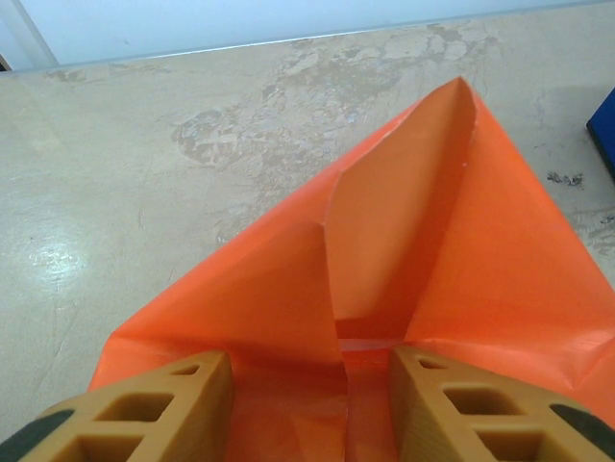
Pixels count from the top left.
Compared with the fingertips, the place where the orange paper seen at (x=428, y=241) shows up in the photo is higher.
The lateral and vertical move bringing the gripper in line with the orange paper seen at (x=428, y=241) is 2.4 cm to the right and 3.7 cm up.
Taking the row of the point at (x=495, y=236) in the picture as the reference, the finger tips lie below it.
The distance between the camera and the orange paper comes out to 7.4 cm.
